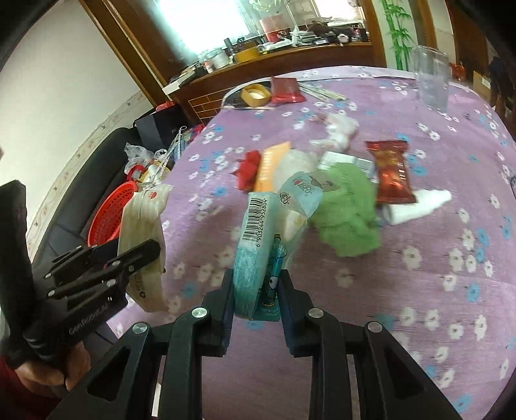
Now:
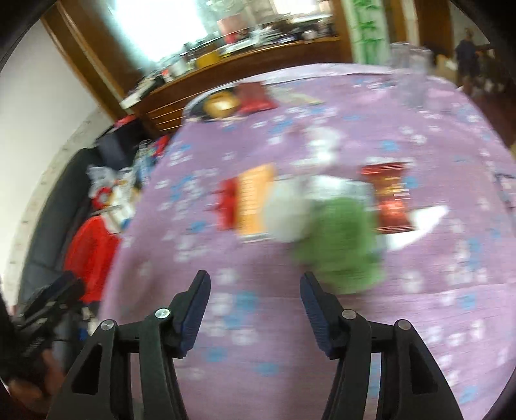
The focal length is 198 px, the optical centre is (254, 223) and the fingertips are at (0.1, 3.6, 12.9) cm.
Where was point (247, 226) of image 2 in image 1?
[262, 188]
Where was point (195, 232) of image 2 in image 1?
[218, 196]
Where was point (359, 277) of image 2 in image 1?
[357, 244]
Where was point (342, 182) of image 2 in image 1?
[348, 157]
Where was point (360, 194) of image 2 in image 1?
[363, 168]
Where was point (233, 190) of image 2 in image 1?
[253, 160]
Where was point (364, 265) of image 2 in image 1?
[363, 233]
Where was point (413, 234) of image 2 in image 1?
[415, 211]
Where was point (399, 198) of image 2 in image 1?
[397, 172]
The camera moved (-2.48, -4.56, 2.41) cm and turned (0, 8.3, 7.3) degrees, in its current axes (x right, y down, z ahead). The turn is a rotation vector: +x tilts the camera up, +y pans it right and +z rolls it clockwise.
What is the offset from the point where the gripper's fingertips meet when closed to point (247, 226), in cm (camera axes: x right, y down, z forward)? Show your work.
Match in image 1: (262, 188)
Lens distortion: small
Corrected for the turn = (262, 188) rotated by (0, -8.3, -7.3) degrees = (229, 189)
Disparity in y = 189 - 226 = -37 px
Pixels from centre = 189 - 223 = -34 px
Depth = (focal length · move down - pixels from centre · move ahead) / disparity = (198 · (-4.56) - (-34) · 2.41) / (-37) = (-902.88 - (-81.94)) / (-37) = -820.94 / (-37) = 22.2 cm
Right of the camera = (x - centre x) · depth / focal length = (247 - 254) · 22.2 / 198 = -0.8 cm
Down from the camera = (y - centre y) · depth / focal length = (226 - 223) · 22.2 / 198 = 0.3 cm
Offset = (right, down, depth) - fingertips = (-0.8, 0.3, 22.2) - (0.1, 3.6, 12.9) = (-0.9, -3.3, 9.3) cm
Is that point where the fingertips would close? no
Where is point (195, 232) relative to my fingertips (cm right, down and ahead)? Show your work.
Match in image 1: (218, 196)
Lens distortion: small
Corrected for the turn = (218, 196) rotated by (0, -8.3, -7.3) degrees = (184, 202)
Disparity in y = 202 - 232 = -30 px
Pixels from centre = 202 - 223 = -21 px
Depth = (focal length · move down - pixels from centre · move ahead) / disparity = (198 · (-4.56) - (-21) · 2.41) / (-30) = (-902.88 - (-50.61)) / (-30) = -852.27 / (-30) = 28.4 cm
Right of the camera ≈ -8.7 cm
Down from the camera ≈ 1.4 cm
Offset = (right, down, depth) - fingertips = (-8.7, 1.4, 28.4) - (0.1, 3.6, 12.9) = (-8.8, -2.2, 15.5) cm
Is that point where the fingertips would close? no
